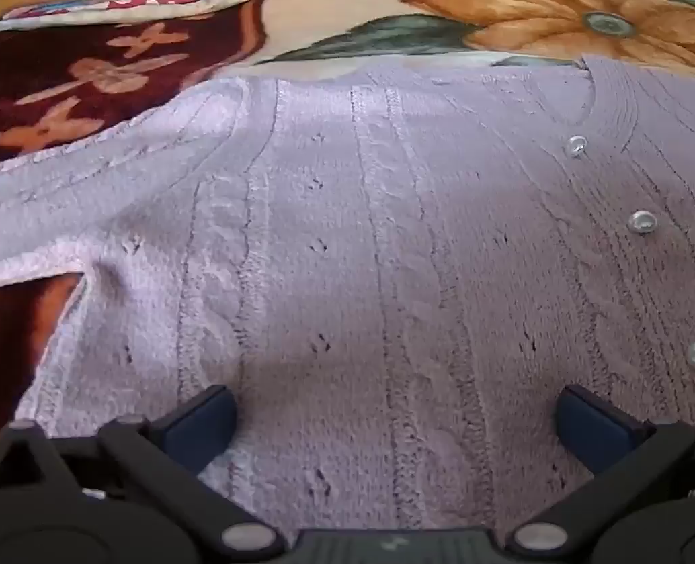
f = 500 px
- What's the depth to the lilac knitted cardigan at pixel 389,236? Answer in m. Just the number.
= 0.195
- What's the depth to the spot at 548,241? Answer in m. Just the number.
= 0.183
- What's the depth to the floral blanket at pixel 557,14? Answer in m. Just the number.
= 0.511
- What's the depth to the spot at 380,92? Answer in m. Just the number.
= 0.279
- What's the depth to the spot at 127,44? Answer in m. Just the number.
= 0.488
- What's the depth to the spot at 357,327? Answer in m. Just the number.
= 0.163
